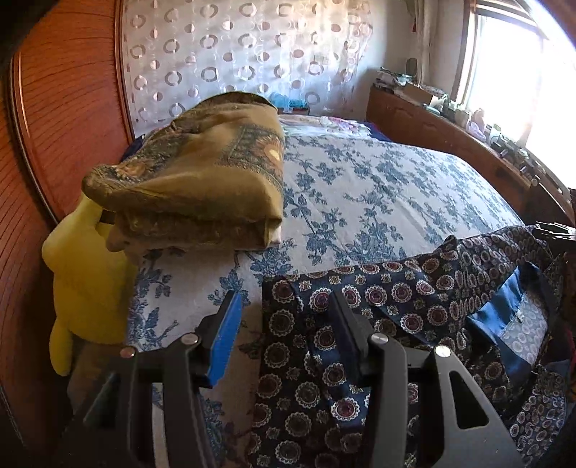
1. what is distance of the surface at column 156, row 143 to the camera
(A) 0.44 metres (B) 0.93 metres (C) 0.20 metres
(C) 0.20 metres
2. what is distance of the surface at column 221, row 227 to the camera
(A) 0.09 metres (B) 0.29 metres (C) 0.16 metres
(C) 0.16 metres
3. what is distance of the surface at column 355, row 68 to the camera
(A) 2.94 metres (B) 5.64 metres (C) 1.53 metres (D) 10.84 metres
(C) 1.53 metres
